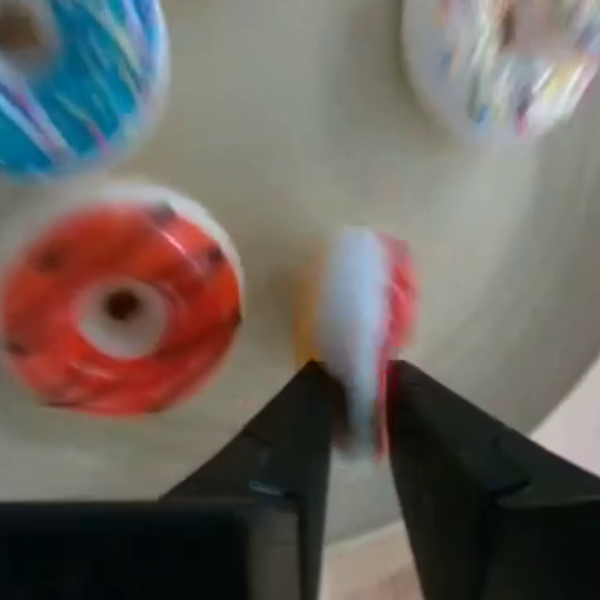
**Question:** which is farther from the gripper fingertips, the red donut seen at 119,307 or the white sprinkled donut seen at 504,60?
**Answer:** white sprinkled donut

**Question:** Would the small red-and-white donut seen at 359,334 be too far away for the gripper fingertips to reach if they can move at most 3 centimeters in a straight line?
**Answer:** no

